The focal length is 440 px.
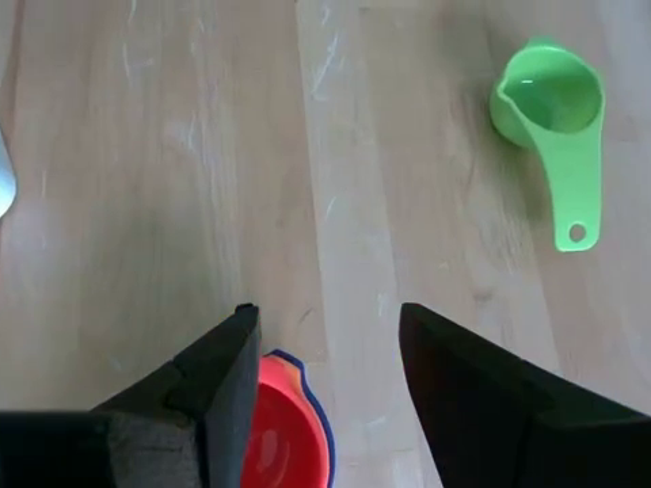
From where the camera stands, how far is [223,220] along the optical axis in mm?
267

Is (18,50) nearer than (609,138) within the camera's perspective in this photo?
Yes

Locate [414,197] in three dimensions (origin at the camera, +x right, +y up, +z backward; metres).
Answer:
(0.057, 0.030, -0.292)

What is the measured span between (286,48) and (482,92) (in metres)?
0.142

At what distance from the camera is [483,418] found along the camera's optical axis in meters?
0.071

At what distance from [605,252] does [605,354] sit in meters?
0.066

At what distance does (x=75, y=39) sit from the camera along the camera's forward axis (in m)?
0.282

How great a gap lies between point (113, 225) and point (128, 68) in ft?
0.363

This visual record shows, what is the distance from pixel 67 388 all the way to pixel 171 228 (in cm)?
10.6

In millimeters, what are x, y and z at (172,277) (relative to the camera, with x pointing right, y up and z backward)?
(-90, -20, -252)

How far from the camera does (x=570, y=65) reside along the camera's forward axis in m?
0.303

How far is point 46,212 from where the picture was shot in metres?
0.250

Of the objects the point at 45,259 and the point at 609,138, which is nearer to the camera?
the point at 45,259

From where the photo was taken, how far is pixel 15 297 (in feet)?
0.768

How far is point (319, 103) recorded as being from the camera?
300 millimetres

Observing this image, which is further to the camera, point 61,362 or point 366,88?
point 366,88

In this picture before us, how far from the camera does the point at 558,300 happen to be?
11.39 inches

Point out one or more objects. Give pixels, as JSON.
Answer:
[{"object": "red cup", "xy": [281, 441]}]
